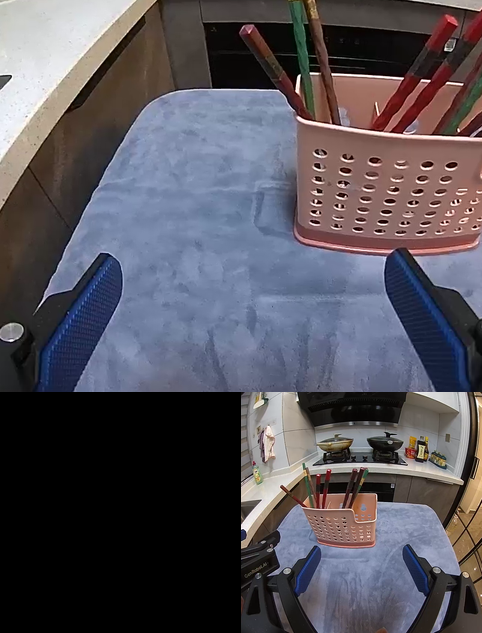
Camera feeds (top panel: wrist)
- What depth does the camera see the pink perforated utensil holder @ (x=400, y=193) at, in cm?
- 25.7 cm
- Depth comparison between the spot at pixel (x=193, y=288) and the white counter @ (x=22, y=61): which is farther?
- the white counter @ (x=22, y=61)
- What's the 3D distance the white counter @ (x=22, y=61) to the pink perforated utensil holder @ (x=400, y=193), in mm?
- 566 mm
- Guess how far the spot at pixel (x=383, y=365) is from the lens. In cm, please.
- 25.8 cm
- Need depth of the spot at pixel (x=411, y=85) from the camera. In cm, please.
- 18.2 cm
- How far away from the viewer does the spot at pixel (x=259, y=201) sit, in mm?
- 374 mm
